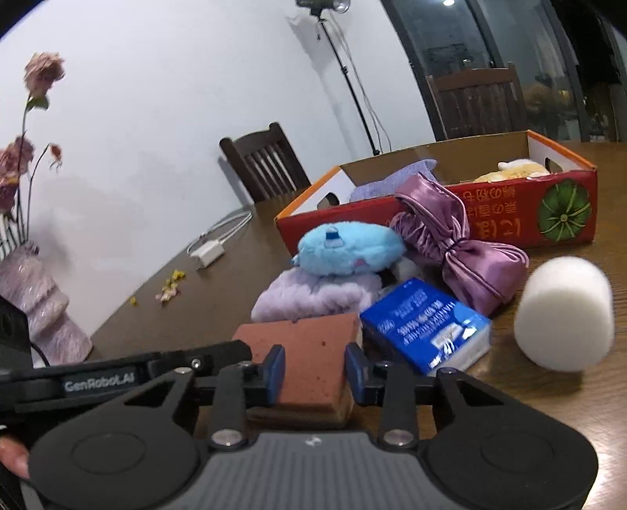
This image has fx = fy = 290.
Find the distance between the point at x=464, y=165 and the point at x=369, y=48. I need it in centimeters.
I'd say 164.7 cm.
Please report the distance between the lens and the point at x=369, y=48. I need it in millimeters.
It's about 1376 mm away.
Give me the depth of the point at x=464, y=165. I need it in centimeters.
Roughly 37.3 cm.
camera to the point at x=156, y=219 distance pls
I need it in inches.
Approximately 26.6 in.
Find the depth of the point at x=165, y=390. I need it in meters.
The point at x=165, y=390 sits about 0.080 m away.
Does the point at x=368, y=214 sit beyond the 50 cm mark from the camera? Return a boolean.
False
